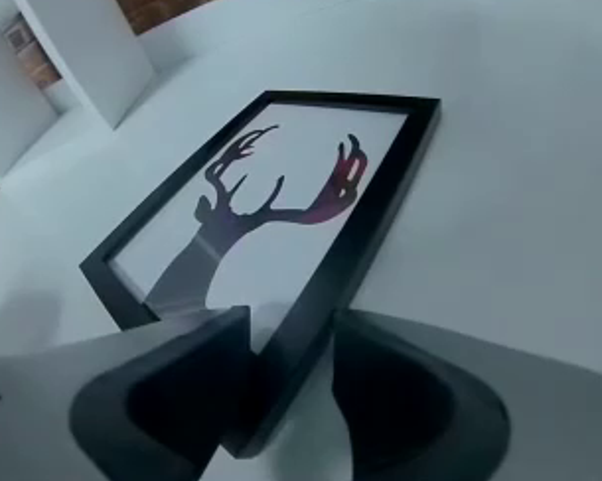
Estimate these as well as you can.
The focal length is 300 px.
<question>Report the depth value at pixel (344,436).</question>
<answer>12 cm.</answer>
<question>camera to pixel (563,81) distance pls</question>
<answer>16 cm.</answer>
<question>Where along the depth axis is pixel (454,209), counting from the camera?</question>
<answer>14 cm.</answer>
